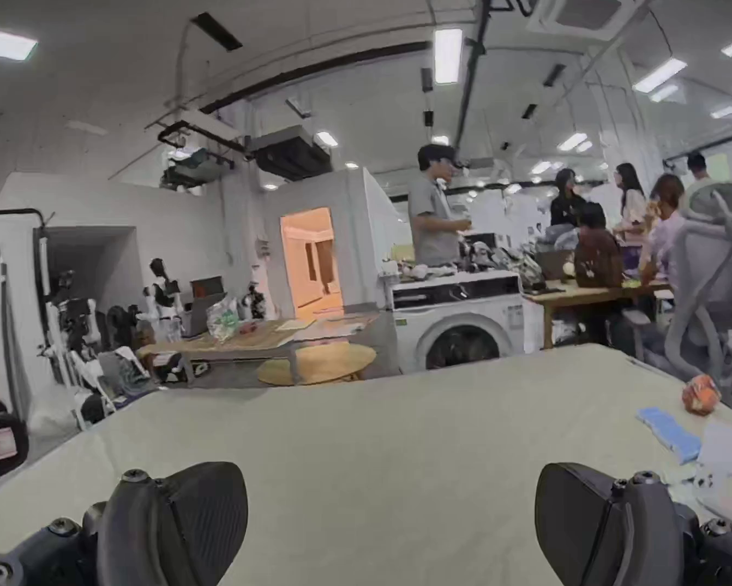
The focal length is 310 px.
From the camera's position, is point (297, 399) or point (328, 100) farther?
point (328, 100)

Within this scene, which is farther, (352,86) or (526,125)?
(526,125)

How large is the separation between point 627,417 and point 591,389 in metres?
0.173

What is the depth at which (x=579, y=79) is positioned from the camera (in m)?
4.162

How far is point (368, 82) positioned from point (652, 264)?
678.6cm

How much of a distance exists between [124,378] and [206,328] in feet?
2.912

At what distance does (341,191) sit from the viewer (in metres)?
6.155

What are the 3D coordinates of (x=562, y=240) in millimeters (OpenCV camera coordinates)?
(1325, -384, 1817)

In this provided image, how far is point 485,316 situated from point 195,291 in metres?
4.957

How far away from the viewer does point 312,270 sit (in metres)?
6.565

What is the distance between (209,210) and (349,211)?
2912 millimetres

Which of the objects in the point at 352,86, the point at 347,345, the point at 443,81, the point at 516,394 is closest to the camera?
the point at 516,394

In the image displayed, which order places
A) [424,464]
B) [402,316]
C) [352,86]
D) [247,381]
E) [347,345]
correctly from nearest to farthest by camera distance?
1. [424,464]
2. [402,316]
3. [347,345]
4. [247,381]
5. [352,86]

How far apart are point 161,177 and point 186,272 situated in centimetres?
204.1

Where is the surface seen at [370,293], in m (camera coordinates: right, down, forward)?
(0.092, 0.003, 6.276)

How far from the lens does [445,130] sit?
24.499ft

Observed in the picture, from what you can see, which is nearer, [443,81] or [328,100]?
[443,81]

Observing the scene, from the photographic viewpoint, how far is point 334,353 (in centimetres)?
207.1

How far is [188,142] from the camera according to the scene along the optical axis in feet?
15.154

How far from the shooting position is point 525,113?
6.892 metres

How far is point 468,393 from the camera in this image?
80.6 cm

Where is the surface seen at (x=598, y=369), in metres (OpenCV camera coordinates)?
(0.701, 0.217, 0.739)

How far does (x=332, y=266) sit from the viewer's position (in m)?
6.503
